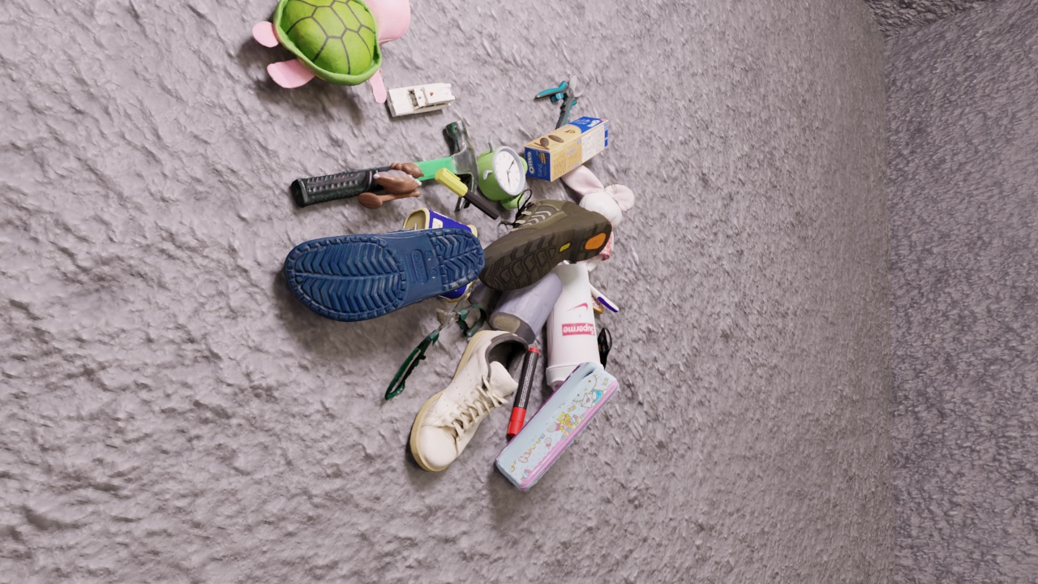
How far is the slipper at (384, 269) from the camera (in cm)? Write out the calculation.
Edges: (284, 278), (485, 262)
True span parallel to the image plane ≈ 25.4 cm
Span in pixels = √((485 − 284)² + (278 − 262)²) = 202 px
Focal length ≈ 740 px
Distance from the camera = focal length × true span ÷ span in pixels = 740 × 25.4 ÷ 202 = 93.0 cm
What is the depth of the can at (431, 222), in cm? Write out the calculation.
Edges: (420, 208), (468, 293)
True span parallel to the image plane ≈ 13.7 cm
Span in pixels = √((468 − 420)² + (293 − 208)²) = 98 px
Distance from the camera = focal length × true span ÷ span in pixels = 740 × 13.7 ÷ 98 = 103.4 cm
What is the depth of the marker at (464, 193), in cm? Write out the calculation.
Edges: (436, 171), (499, 216)
True span parallel to the image plane ≈ 11.3 cm
Span in pixels = √((499 − 436)² + (216 − 171)²) = 77 px
Distance from the camera = focal length × true span ÷ span in pixels = 740 × 11.3 ÷ 77 = 108.6 cm
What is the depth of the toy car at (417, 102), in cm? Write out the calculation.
Edges: (388, 104), (453, 95)
True span parallel to the image plane ≈ 9.6 cm
Span in pixels = √((453 − 388)² + (104 − 95)²) = 66 px
Distance from the camera = focal length × true span ÷ span in pixels = 740 × 9.6 ÷ 66 = 107.6 cm
